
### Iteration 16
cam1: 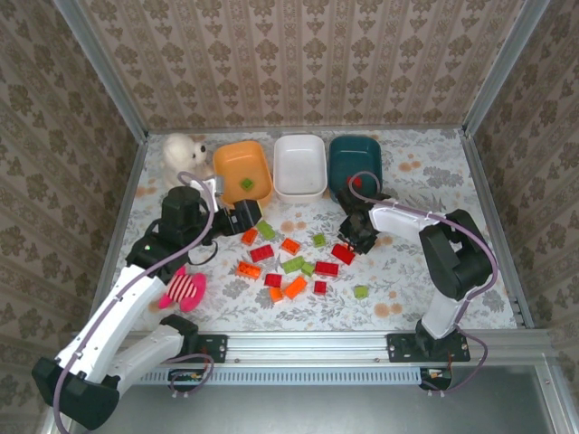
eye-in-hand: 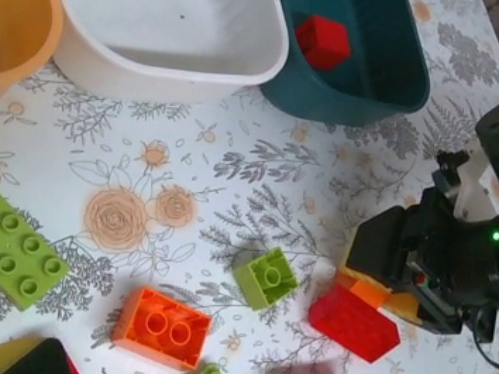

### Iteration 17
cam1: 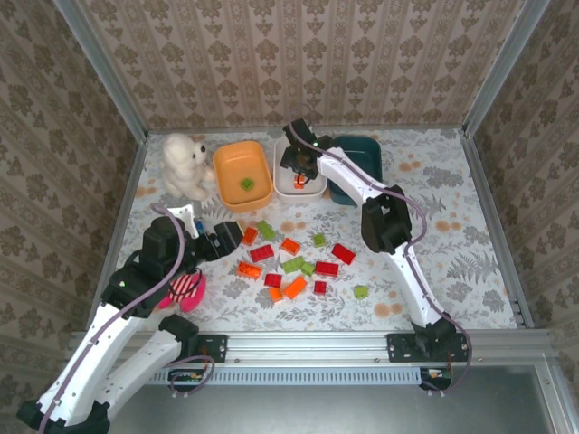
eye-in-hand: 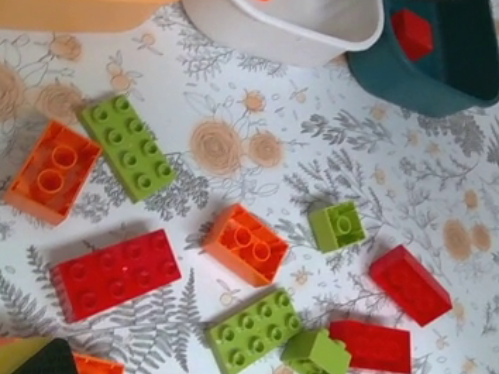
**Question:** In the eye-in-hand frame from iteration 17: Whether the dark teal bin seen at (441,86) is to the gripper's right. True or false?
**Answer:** True

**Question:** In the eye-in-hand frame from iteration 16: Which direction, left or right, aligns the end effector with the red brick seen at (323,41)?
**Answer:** right

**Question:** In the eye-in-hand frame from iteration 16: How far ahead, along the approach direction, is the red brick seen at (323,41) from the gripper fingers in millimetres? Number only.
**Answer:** 406

